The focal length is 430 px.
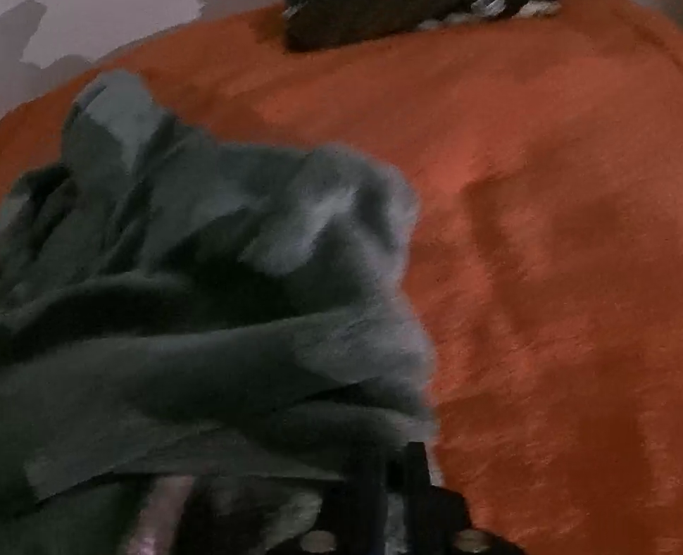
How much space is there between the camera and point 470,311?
0.19m

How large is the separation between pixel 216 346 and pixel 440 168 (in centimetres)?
17.3

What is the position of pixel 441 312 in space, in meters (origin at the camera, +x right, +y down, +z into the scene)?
(0.046, 0.016, 0.197)

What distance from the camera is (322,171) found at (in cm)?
20.0

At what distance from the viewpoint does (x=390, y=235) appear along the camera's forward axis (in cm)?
19.3

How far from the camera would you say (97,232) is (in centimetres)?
27.4

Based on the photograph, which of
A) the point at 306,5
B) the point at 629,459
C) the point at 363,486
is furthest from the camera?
the point at 306,5

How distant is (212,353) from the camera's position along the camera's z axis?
164 mm

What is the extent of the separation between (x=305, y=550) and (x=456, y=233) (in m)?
0.18

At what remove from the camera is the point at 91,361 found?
0.18m

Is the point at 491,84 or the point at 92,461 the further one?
the point at 491,84

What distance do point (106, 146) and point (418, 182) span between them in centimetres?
22.9

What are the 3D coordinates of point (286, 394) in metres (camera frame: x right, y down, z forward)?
(-0.021, 0.042, 0.155)

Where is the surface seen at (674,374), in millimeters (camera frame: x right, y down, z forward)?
(145, 37, 144)

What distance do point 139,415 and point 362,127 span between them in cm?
24.0

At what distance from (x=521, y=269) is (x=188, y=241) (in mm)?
175

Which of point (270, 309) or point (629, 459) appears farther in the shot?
point (270, 309)

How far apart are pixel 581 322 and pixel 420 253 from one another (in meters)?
0.09

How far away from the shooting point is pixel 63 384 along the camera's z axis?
177mm

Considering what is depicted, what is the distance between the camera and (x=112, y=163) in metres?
0.28

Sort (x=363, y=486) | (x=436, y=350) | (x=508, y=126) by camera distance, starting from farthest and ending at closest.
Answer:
(x=508, y=126), (x=436, y=350), (x=363, y=486)

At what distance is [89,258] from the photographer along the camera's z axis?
0.867 ft

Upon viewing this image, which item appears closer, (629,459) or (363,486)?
(363,486)
